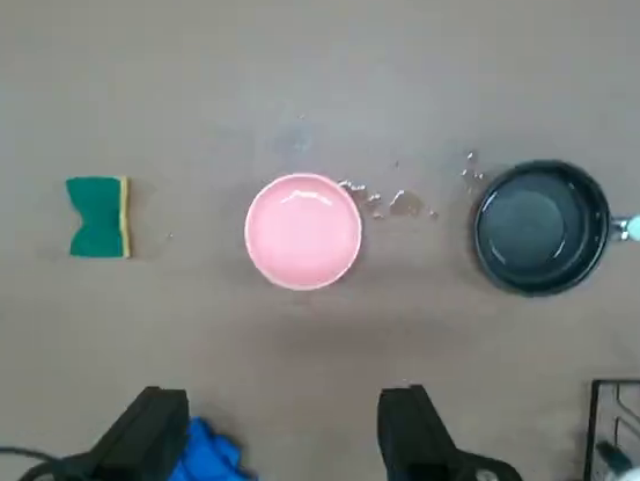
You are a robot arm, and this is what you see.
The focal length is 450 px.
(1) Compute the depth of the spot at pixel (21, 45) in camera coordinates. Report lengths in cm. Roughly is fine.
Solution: Roughly 55cm
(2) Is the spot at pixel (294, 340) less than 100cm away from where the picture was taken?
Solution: Yep
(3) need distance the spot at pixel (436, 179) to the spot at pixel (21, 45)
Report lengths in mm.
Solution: Roughly 540mm
